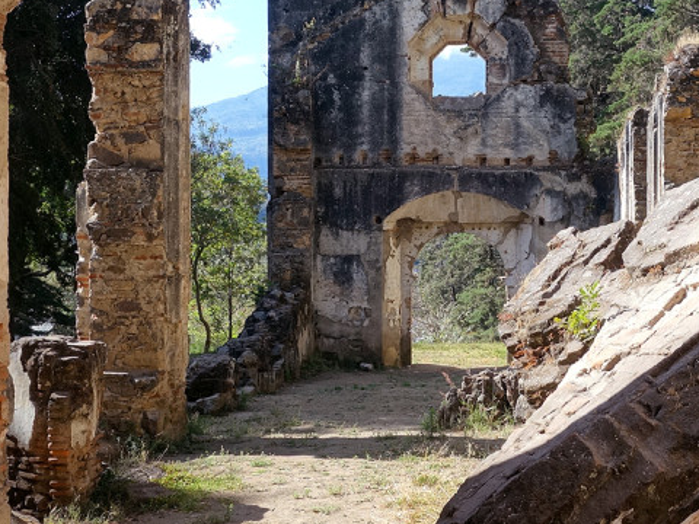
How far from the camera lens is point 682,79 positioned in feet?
43.6

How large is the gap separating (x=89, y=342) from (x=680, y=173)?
8672 millimetres

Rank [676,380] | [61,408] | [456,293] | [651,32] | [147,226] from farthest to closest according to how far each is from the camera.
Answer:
[456,293] > [651,32] > [147,226] > [61,408] > [676,380]

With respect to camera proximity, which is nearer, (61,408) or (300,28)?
(61,408)

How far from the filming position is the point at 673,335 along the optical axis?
5300mm

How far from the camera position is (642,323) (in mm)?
6272

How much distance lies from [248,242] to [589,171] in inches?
241

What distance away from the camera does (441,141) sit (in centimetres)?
1730

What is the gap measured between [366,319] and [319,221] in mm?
1850

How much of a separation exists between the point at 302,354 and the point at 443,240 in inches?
684

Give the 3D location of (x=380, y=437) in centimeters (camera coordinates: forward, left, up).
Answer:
(1062, -34, -180)

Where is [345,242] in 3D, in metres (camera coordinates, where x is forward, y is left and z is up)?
(17.39, 0.05, 0.34)

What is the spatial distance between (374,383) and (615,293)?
729cm

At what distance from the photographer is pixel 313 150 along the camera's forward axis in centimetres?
1751

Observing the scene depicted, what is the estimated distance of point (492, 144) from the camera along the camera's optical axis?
56.4 ft

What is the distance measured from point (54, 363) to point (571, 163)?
11.5 m

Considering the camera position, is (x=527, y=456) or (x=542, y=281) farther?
(x=542, y=281)

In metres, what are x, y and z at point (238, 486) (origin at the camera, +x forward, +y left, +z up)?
(8.57, 0.90, -1.83)

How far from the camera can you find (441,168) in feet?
56.7

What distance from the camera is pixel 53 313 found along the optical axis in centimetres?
1775

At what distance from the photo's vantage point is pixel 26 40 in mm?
15561

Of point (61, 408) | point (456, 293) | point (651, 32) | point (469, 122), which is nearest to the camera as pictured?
point (61, 408)

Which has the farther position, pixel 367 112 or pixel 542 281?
pixel 367 112
